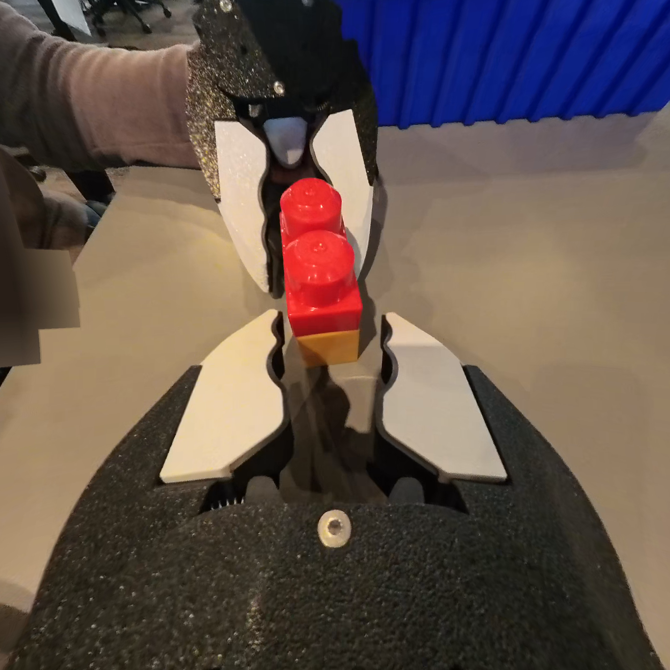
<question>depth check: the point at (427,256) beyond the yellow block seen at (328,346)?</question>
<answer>yep</answer>
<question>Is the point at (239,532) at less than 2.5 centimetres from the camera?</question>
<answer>nope</answer>
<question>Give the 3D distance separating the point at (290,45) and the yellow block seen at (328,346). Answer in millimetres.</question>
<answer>154 millimetres</answer>
